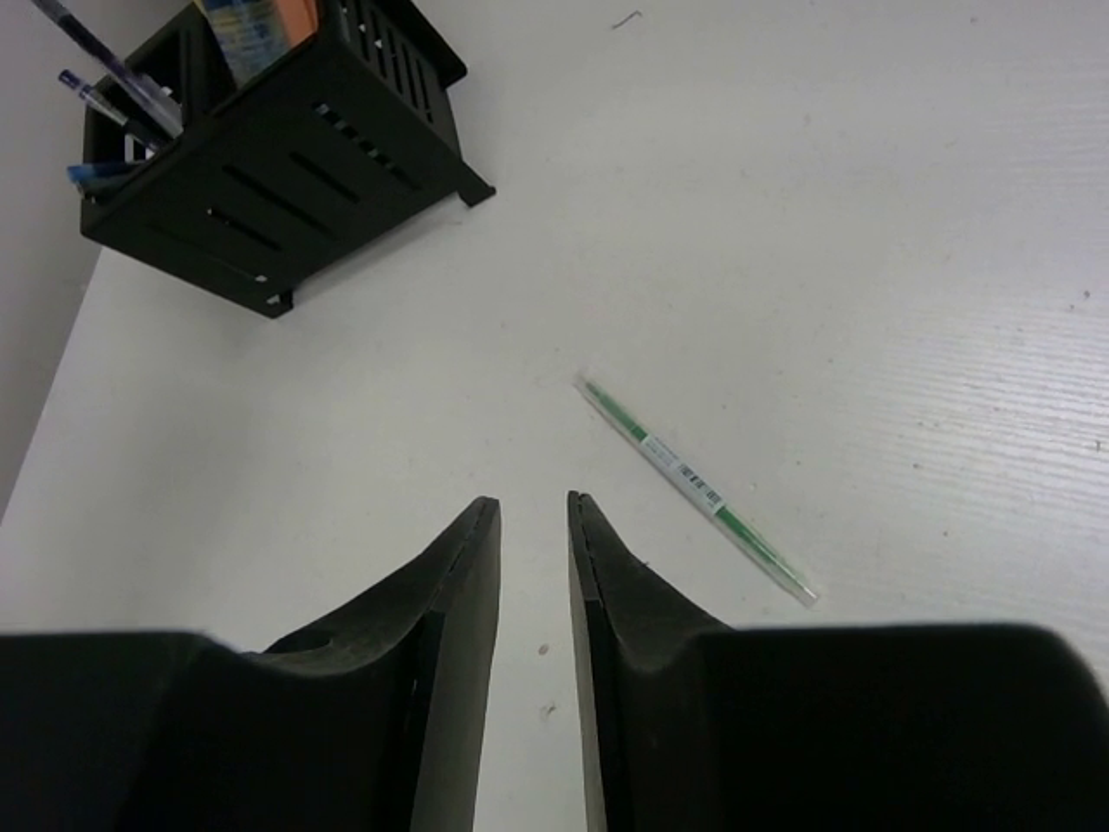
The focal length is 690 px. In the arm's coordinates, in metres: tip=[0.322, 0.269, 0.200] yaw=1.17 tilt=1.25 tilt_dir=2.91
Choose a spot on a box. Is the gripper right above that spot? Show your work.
Box: pixel (278, 174)
Spot straight below the gripper: (732, 581)
Error right in the image ≈ -0.191 m
Error up in the image ≈ 0.209 m
Image right, in the arm's axes = (cos(yaw), sin(yaw)) = (cos(1.17), sin(1.17)) = (0.390, 0.921)
Image up, in the arm's axes = (-sin(yaw), cos(yaw)) = (-0.921, 0.390)
Move = error right × image right + error up × image up = -0.191 × (0.390, 0.921) + 0.209 × (-0.921, 0.390) = (-0.267, -0.094) m
New position = tip + move = (0.322, 0.269) + (-0.267, -0.094) = (0.055, 0.175) m
Distance to move = √((-0.267)² + (-0.094)²) = 0.283 m
Lined up (within 0.02 m)? 0.283 ≥ 0.02, so no
